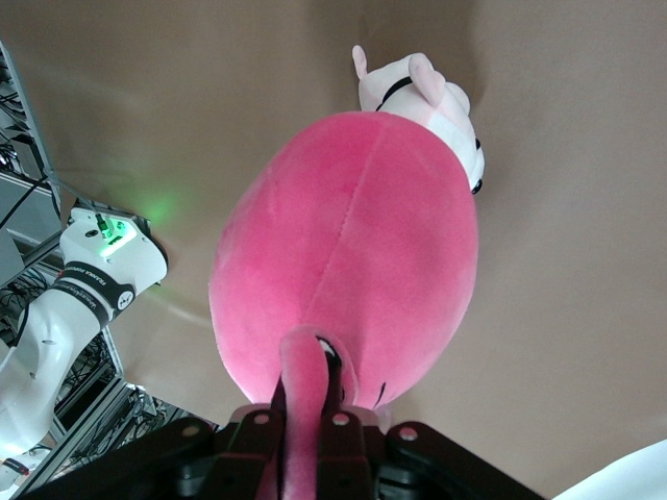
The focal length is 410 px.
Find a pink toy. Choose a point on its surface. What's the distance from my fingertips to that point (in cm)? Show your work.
Where the fingertips would meet: at (311, 407), depth ≈ 16.4 cm
Pink toy: at (348, 245), depth ≈ 16.9 cm
Ahead = object depth − fingertip depth = 16.9 − 16.4 = 0.5 cm
Right of the fingertips ≈ 1.5 cm
Down from the fingertips ≈ -6.6 cm
Straight-line distance = √(ahead² + right² + down²) = √(0.5² + 1.5² + (-6.6)²) = 6.8 cm
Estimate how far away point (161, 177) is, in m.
0.675
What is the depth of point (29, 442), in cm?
63.5
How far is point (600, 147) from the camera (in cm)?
44.0
